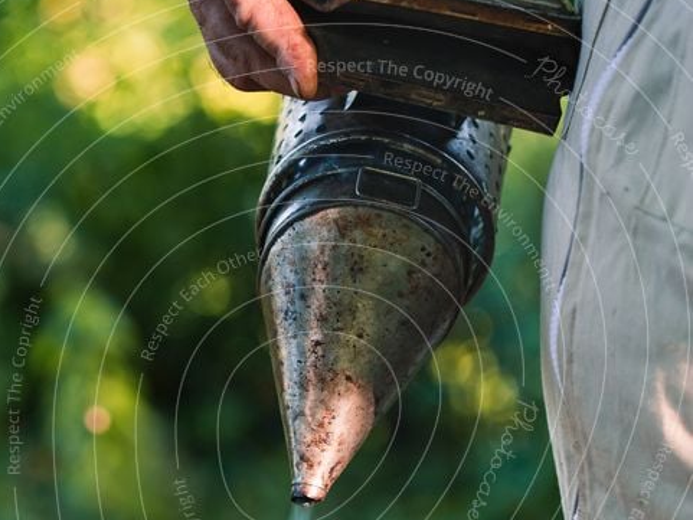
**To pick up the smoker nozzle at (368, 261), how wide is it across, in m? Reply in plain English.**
The real width of the smoker nozzle at (368, 261) is roughly 0.109 meters.

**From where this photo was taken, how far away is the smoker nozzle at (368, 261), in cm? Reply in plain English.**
From where the picture was taken, the smoker nozzle at (368, 261) is about 102.9 centimeters away.

